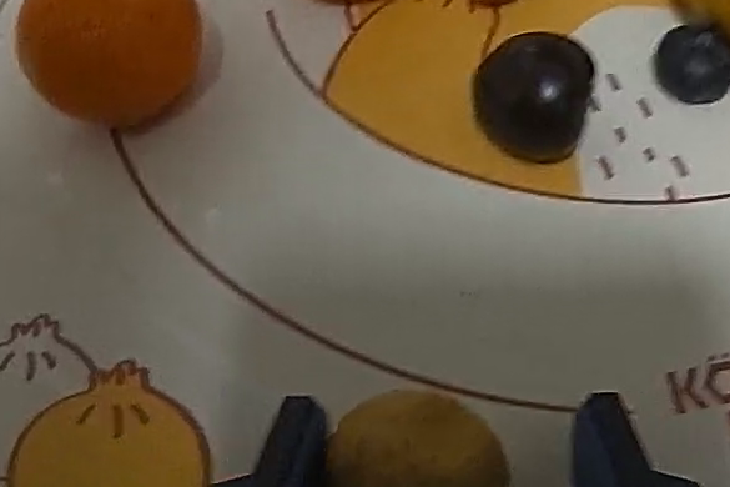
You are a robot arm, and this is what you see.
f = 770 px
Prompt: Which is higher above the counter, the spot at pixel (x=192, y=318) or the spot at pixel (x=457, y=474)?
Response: It's the spot at pixel (x=457, y=474).

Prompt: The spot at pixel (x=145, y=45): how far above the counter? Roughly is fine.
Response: Its height is 1 inch.

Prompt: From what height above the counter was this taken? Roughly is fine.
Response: The camera is at 5 inches.

